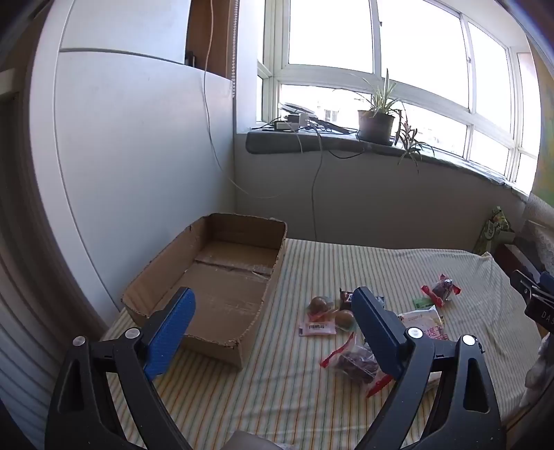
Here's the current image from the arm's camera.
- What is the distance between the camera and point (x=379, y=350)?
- Somewhere near 7.0 cm.
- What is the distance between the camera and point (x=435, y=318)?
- Somewhere near 20.3 cm.
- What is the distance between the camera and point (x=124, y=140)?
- Somewhere near 24.6 cm.
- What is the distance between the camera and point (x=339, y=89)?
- Somewhere near 114.7 cm.
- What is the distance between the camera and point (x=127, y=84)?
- Somewhere near 21.0 cm.
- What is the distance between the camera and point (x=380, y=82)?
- Somewhere near 103.8 cm.
